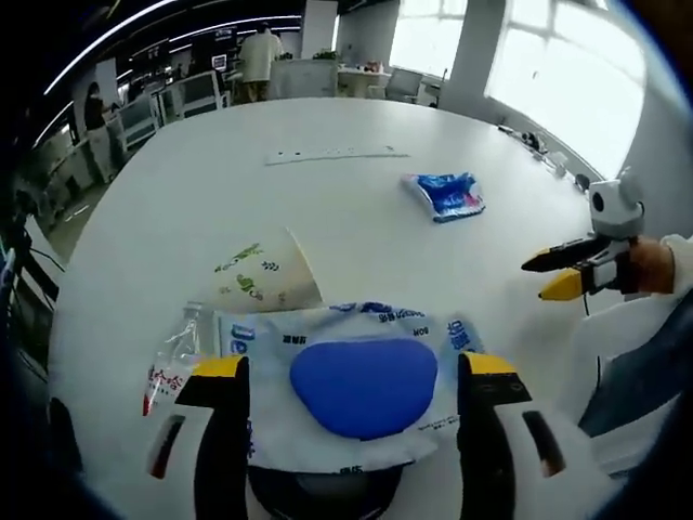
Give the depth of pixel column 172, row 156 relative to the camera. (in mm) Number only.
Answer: 374
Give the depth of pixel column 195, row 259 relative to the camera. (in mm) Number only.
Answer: 213
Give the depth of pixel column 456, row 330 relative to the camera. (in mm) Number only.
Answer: 185
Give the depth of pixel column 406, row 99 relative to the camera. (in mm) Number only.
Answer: 2264
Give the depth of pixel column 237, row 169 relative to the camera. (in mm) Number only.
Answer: 337
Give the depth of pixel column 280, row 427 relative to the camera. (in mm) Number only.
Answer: 107
